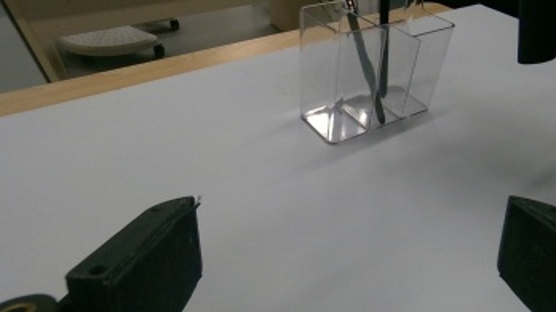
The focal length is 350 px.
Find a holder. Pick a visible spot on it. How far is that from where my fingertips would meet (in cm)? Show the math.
Where the fingertips would meet: pixel (343, 214), depth ≈ 11.4 cm
Holder: pixel (371, 64), depth ≈ 27.6 cm
Forward = object depth - fingertip depth = 27.6 - 11.4 = 16.2 cm
Right of the fingertips ≈ 3.6 cm
Down from the fingertips ≈ -10.9 cm
Total distance = sqrt(forward^2 + right^2 + down^2) = sqrt(16.2^2 + 3.6^2 + (-10.9)^2) = 19.9 cm
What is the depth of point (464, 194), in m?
0.278
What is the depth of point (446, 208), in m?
0.266
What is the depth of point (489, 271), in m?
0.229
